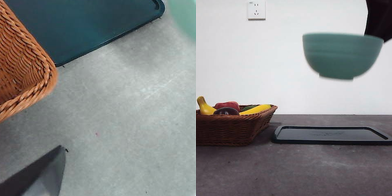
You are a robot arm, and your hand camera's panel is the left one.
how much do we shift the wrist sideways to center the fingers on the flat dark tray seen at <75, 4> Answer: 9.9 cm left or so.
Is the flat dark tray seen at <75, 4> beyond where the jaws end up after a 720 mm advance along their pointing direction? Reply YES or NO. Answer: NO
